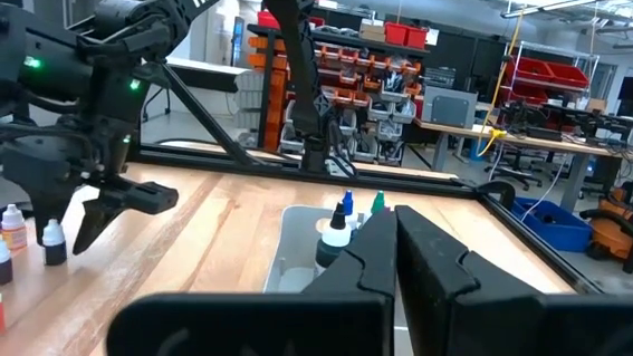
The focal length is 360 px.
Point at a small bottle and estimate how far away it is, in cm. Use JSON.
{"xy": [13, 221], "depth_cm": 38.3}
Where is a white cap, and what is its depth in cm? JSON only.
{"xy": [53, 234], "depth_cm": 36.5}
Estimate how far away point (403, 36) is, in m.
2.258
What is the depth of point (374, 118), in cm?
231.7
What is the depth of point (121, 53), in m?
0.337
